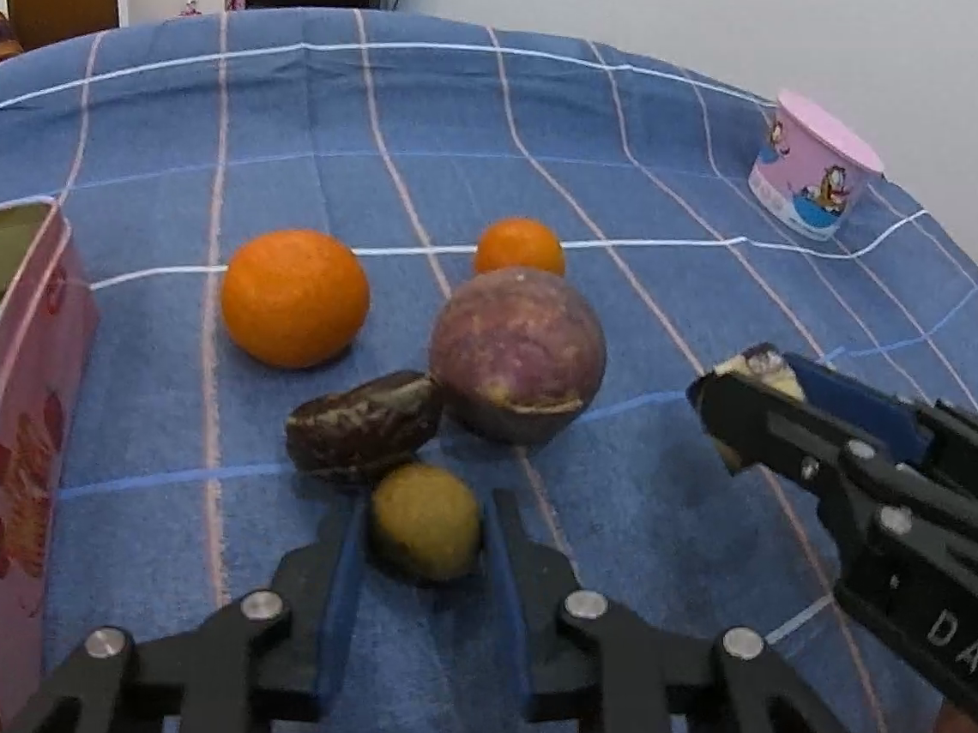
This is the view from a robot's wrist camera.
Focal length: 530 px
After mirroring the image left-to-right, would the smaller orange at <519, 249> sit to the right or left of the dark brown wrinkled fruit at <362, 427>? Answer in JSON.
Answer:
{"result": "left"}
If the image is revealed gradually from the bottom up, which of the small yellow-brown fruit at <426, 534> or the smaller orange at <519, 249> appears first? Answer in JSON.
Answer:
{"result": "the small yellow-brown fruit"}
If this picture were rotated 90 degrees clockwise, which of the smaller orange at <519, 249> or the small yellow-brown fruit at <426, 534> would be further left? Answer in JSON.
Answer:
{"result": "the small yellow-brown fruit"}
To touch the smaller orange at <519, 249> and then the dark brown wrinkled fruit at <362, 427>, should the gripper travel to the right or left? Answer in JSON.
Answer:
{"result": "left"}
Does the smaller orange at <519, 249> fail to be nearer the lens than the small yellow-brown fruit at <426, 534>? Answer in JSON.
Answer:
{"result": "yes"}
